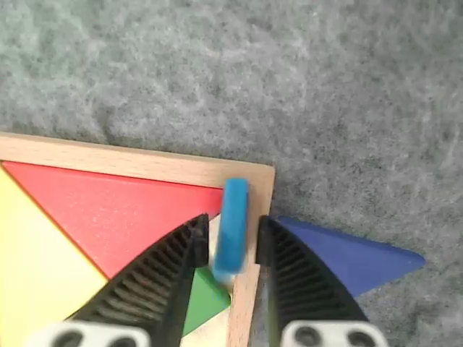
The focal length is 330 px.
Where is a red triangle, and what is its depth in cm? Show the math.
Pixel: (113, 215)
Edge pixels: (100, 269), (113, 175)
Size in pixels = √((113 − 100)² + (269 − 175)²) = 95 px
Real size ≈ 4.1 cm
Distance from the camera = focal length × real size / size in pixels = 330 × 4.1 / 95 = 14.2 cm
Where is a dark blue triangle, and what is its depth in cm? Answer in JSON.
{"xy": [365, 264], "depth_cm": 14.2}
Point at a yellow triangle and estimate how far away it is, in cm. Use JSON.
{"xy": [48, 278], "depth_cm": 14.1}
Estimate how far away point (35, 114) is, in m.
0.136
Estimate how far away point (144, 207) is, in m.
0.134
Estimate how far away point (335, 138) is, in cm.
13.4
